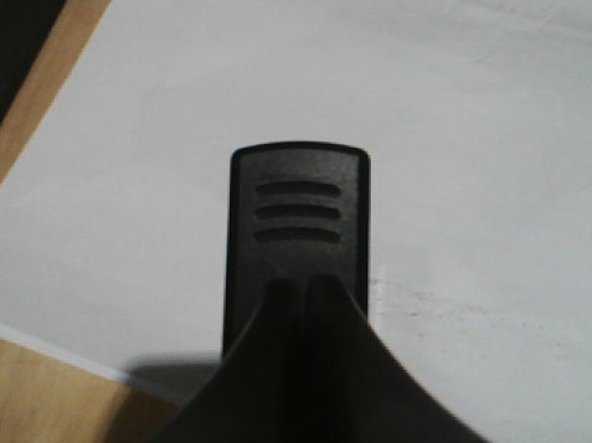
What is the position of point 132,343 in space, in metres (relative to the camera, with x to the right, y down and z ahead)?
(-0.056, 0.041, 0.213)

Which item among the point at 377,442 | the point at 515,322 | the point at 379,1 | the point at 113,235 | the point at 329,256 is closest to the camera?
the point at 377,442

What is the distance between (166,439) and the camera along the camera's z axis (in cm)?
6.9

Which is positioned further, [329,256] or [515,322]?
[515,322]

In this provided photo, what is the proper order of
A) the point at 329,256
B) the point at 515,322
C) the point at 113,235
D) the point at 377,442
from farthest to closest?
1. the point at 113,235
2. the point at 515,322
3. the point at 329,256
4. the point at 377,442

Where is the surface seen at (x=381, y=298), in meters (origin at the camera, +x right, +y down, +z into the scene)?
(0.028, 0.026, 0.206)

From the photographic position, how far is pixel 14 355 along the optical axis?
0.711ft

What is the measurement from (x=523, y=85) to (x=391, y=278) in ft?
0.295

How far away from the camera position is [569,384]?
0.625ft

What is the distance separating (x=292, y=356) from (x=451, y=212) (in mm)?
132

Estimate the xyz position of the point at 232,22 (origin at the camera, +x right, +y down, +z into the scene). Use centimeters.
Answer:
(-2.7, -8.4, 25.3)

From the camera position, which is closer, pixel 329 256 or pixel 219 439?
pixel 219 439

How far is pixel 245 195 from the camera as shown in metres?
0.136

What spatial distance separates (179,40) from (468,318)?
159 mm

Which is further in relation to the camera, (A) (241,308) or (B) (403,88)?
(B) (403,88)

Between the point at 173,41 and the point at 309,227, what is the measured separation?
15.3 centimetres

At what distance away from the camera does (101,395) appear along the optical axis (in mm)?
209

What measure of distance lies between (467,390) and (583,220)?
7.0 cm

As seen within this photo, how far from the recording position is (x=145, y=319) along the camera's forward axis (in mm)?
215

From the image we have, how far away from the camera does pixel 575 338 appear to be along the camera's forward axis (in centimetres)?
19.4

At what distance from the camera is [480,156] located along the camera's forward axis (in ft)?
0.717

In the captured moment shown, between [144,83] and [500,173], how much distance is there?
0.472ft

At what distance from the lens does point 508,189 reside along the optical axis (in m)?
0.213
